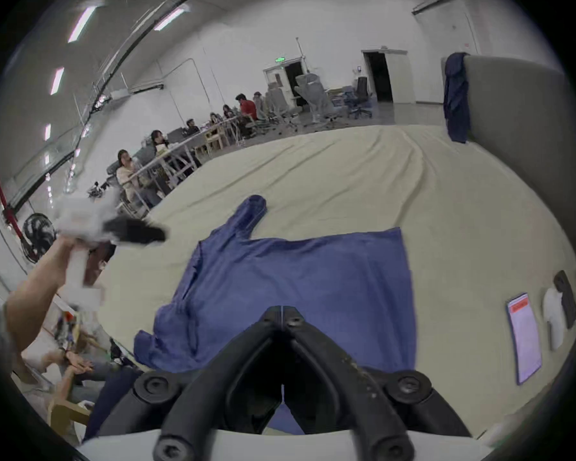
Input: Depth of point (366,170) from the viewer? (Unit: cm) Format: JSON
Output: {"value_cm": 56.9}
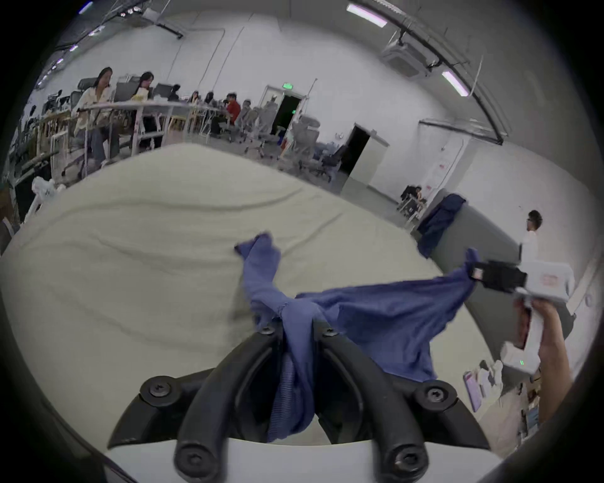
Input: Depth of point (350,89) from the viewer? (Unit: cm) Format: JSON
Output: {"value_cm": 488.9}
